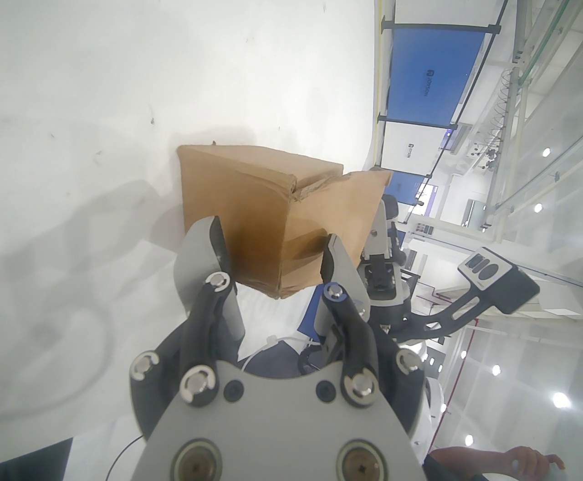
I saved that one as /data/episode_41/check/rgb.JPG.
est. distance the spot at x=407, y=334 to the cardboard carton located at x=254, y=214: 0.21 metres.
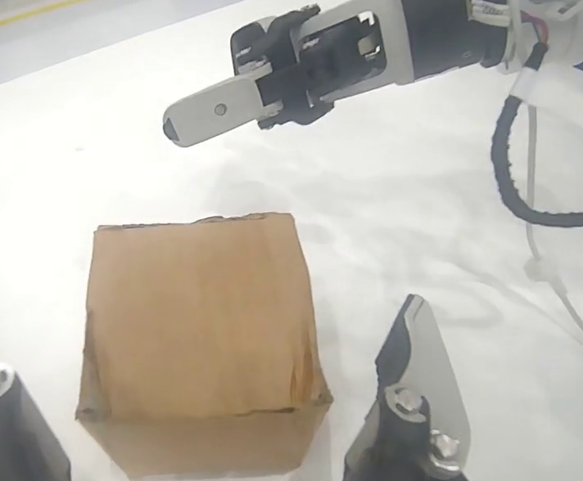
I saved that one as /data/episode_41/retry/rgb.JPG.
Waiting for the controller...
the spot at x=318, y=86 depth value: 0.19 metres.
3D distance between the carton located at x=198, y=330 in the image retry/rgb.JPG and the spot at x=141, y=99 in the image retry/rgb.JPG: 0.34 metres.
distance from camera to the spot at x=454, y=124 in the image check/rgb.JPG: 3.06 metres.
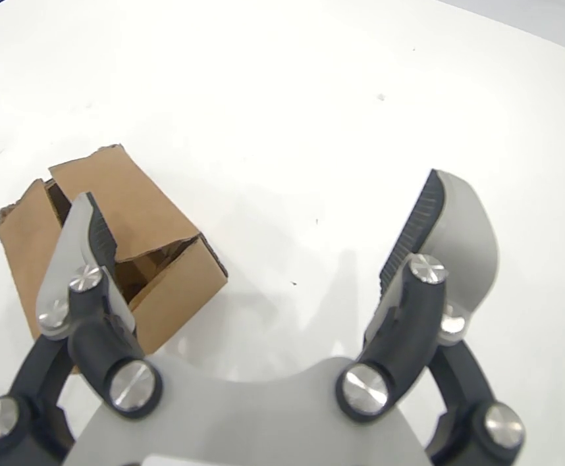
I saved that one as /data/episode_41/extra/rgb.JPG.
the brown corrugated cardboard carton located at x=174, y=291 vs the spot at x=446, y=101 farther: The spot at x=446, y=101.
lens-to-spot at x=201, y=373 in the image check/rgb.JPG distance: 0.06 metres.
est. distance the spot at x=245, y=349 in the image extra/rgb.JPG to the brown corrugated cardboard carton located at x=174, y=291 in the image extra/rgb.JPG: 0.07 metres.
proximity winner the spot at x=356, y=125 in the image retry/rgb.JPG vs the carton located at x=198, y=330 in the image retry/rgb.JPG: The carton located at x=198, y=330 in the image retry/rgb.JPG.
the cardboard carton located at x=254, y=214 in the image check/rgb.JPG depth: 0.11 metres.
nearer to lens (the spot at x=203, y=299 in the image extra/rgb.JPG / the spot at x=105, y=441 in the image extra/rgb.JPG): The spot at x=105, y=441 in the image extra/rgb.JPG.
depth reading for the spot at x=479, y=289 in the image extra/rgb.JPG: 0.08 metres.
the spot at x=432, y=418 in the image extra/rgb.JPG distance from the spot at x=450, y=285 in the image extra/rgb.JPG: 0.15 metres.
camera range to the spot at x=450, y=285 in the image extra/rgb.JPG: 0.08 metres.
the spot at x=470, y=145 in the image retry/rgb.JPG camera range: 0.36 metres.
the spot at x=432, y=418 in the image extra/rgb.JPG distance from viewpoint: 0.20 metres.
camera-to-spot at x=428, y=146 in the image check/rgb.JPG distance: 3.64 metres.
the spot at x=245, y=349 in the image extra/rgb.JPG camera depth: 0.20 metres.
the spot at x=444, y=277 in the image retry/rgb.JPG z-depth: 0.26 metres.
